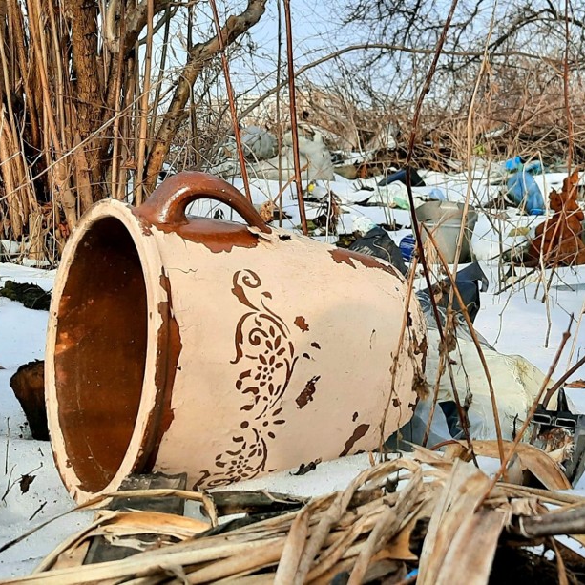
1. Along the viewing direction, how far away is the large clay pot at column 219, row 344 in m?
1.27m.
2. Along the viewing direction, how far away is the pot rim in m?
1.23m.
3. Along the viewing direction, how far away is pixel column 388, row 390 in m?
1.40m.
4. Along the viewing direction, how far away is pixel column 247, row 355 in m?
1.27m.
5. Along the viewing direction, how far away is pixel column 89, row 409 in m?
1.48m.
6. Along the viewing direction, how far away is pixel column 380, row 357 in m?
1.38m.
